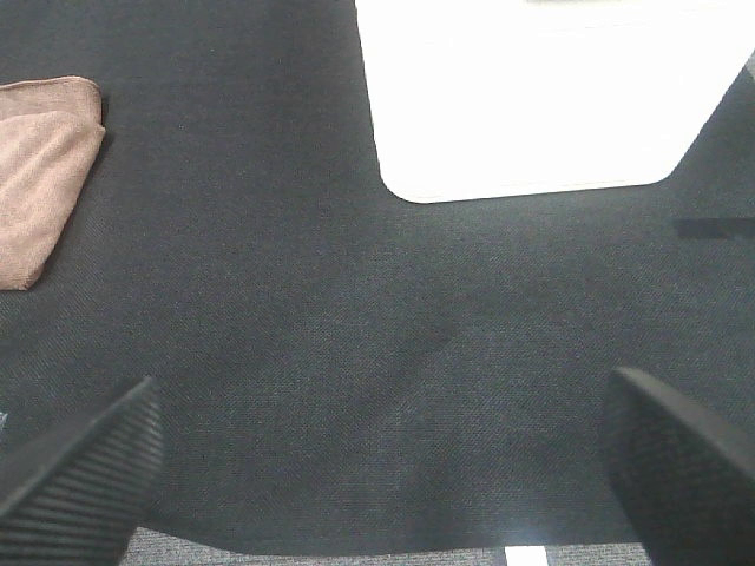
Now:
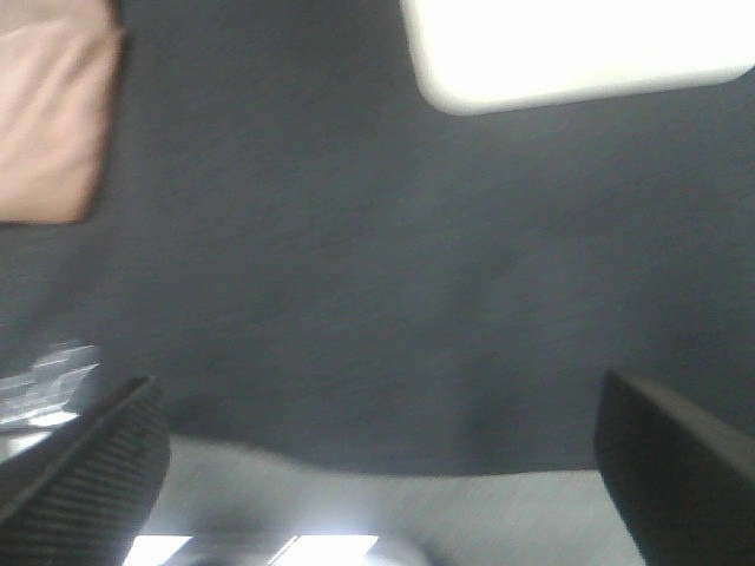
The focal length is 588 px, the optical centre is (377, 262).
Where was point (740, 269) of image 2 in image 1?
[654, 353]
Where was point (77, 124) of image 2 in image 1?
[46, 200]
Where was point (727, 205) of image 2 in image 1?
[638, 298]
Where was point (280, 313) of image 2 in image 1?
[218, 380]
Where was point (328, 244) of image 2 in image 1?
[273, 317]
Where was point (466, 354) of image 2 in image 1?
[401, 424]
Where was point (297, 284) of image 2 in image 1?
[239, 353]
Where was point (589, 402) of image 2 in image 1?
[520, 475]
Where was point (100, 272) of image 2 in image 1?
[40, 336]
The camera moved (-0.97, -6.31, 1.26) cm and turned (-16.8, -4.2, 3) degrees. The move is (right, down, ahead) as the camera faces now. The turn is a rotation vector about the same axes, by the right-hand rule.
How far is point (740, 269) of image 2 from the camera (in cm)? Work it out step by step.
In image 1: (654, 353)
Lens distortion: small
Corrected for the turn = (654, 353) rotated by (16.8, 4.2, -3) degrees = (709, 163)
Parallax in y = 163 - 269 = -106 px
Pixels from centre = 163 - 262 = -99 px
Depth = (focal length * move down - pixels from centre * move ahead) / parallax = (588 * (-6.31) - (-99) * 1.26) / (-106) = (-3710.28 - (-124.74)) / (-106) = -3585.54 / (-106) = 33.8 cm
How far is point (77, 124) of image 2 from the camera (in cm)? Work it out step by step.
In image 1: (46, 200)
Lens distortion: small
Corrected for the turn = (46, 200) rotated by (16.8, 4.2, -3) degrees = (72, 39)
Parallax in y = 39 - 124 = -85 px
Pixels from centre = 39 - 262 = -223 px
Depth = (focal length * move down - pixels from centre * move ahead) / parallax = (588 * (-6.31) - (-223) * 1.26) / (-85) = (-3710.28 - (-280.98)) / (-85) = -3429.3 / (-85) = 40.3 cm
